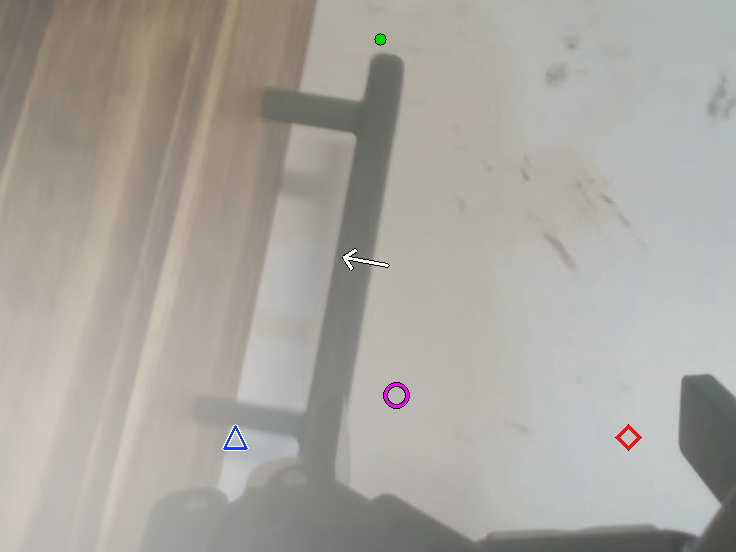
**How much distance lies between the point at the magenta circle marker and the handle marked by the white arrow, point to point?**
~8.2 cm

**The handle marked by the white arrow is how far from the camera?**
~29.4 cm

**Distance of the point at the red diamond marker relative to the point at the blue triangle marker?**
~17.4 cm

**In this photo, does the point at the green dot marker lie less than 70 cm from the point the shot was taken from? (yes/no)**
yes

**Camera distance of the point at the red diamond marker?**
~33.4 cm

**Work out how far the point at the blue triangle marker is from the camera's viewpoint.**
~34.1 cm

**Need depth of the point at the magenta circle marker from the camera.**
~34.4 cm

